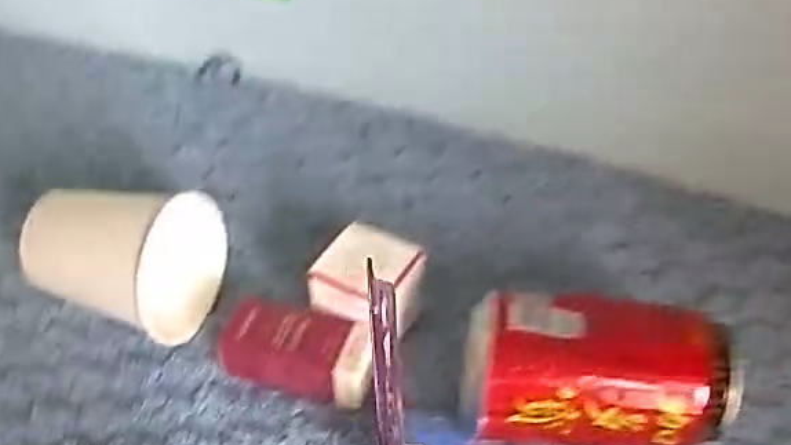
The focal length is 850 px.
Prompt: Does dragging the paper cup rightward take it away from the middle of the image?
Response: no

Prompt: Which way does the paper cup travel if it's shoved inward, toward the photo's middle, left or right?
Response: right

